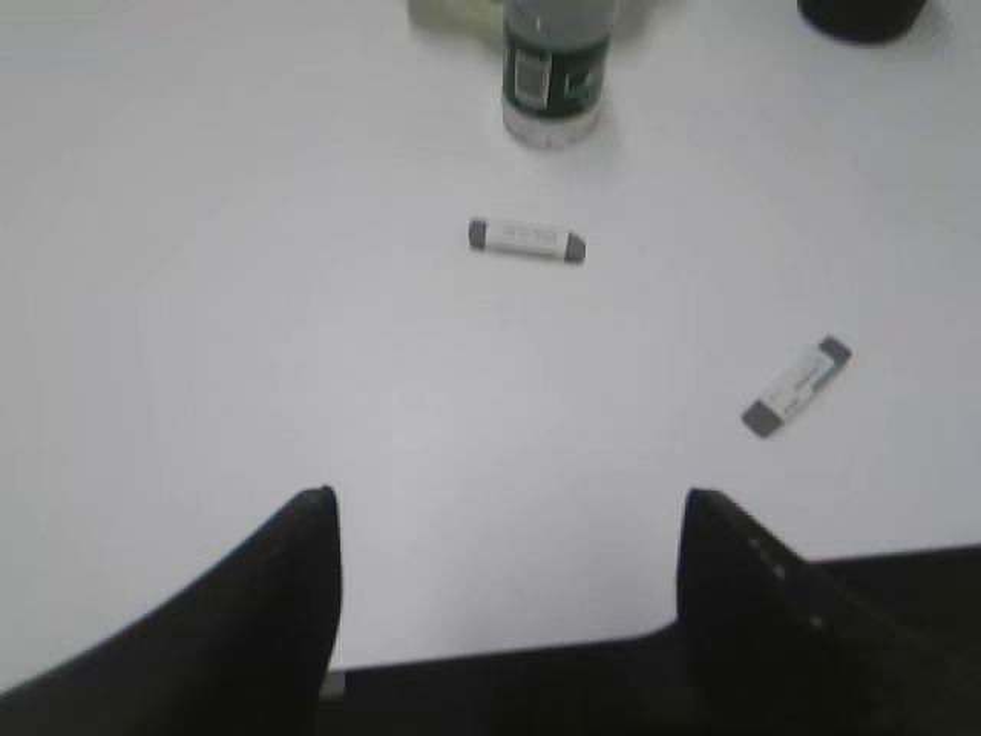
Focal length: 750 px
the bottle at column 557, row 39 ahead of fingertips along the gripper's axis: 0.313 metres
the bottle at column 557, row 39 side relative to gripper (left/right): Right
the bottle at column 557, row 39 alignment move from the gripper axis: Right by 0.029 metres, then up by 0.080 metres
